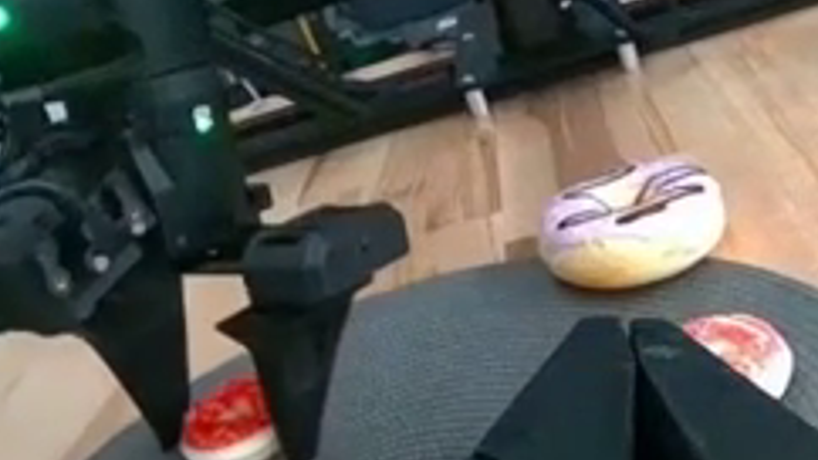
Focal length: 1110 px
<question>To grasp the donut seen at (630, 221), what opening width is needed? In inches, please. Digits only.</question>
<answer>3.1</answer>
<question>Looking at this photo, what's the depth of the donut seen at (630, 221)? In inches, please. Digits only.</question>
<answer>18.4</answer>
